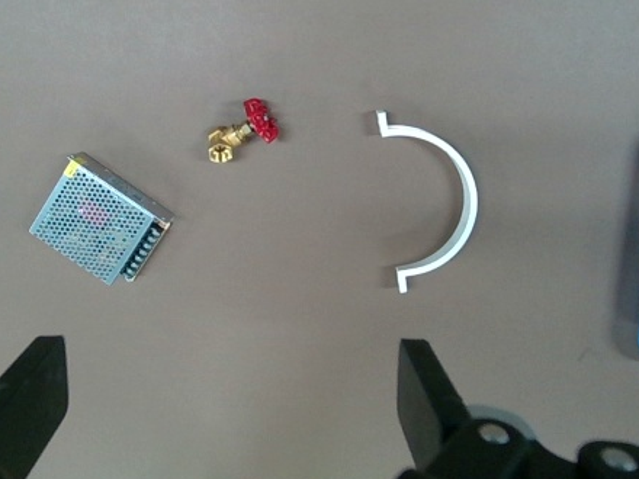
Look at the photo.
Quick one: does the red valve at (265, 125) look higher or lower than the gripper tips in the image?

Higher

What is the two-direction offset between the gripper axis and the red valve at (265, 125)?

Right: 0.007 m, up: 0.058 m

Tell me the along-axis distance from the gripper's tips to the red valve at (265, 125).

0.416 m

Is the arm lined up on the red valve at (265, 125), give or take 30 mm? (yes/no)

No

